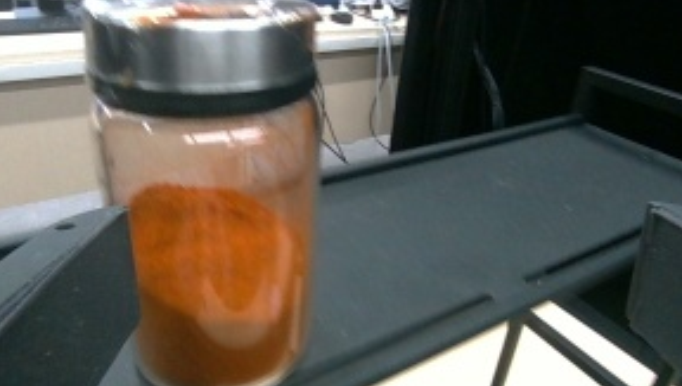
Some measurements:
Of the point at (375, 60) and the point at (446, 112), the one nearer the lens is the point at (446, 112).
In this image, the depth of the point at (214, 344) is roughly 0.18 m.
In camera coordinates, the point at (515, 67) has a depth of 1.26 m.
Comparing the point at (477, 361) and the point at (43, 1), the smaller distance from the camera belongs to the point at (477, 361).
